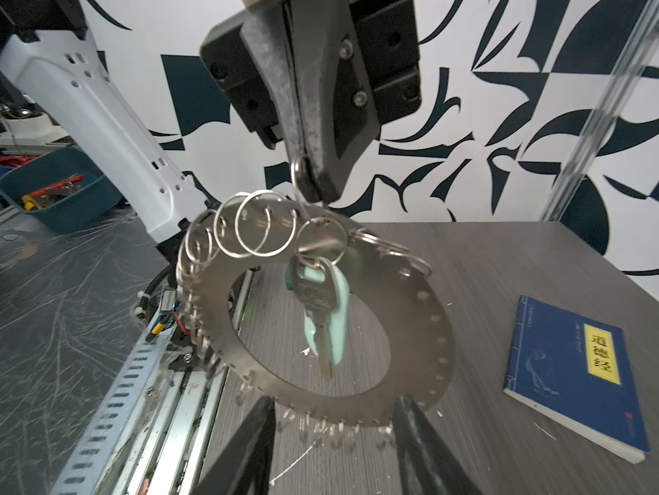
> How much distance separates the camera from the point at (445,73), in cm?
55.0cm
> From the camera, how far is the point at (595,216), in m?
0.608m
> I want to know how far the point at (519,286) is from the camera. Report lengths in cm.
48.5cm
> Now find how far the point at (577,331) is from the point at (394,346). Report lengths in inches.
17.6in
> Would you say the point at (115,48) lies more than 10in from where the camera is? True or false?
true
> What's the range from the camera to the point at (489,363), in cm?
36.8cm
